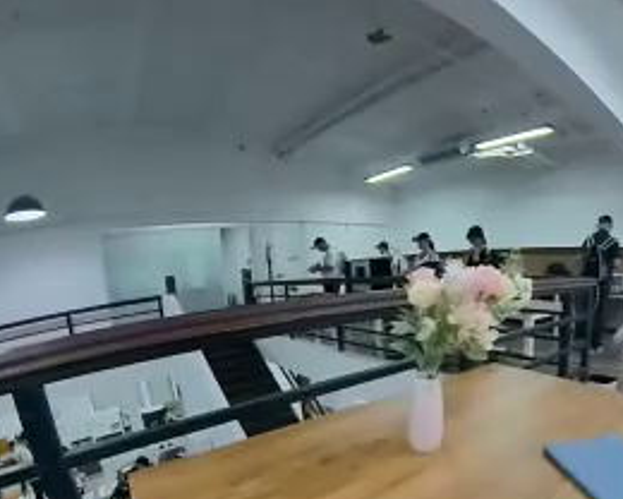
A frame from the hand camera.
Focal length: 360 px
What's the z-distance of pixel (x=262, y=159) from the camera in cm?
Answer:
558 cm from the camera.
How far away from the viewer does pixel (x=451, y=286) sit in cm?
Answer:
41 cm, roughly.
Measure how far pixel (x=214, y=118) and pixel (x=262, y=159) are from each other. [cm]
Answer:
About 105 cm, straight-line.
